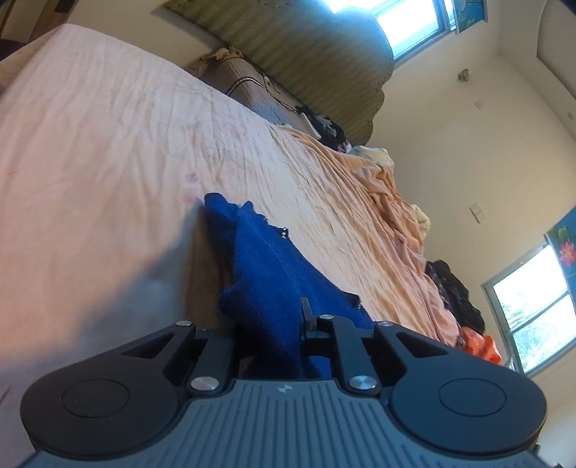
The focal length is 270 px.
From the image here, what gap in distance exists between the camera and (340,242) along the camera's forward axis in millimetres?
552

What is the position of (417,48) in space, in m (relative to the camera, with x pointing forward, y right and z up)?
(1.513, 1.049, 1.501)

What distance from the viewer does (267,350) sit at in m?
0.098

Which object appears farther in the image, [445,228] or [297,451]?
[445,228]

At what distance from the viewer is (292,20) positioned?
3.466 feet

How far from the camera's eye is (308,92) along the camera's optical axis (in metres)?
1.589

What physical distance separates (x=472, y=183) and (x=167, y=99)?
99.05 inches

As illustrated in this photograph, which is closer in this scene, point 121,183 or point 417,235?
point 121,183

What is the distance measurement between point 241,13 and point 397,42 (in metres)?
1.254

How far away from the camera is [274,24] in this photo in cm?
105.0

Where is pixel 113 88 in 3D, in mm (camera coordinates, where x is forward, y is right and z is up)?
(244, -208, 186)

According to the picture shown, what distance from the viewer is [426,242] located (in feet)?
7.178

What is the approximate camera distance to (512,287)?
5.740 feet

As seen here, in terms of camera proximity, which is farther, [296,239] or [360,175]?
[360,175]

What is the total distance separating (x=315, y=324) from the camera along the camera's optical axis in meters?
0.107

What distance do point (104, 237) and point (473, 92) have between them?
120.40 inches

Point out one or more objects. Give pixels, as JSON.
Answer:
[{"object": "blue cloth", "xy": [266, 266]}]

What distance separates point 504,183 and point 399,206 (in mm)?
1687
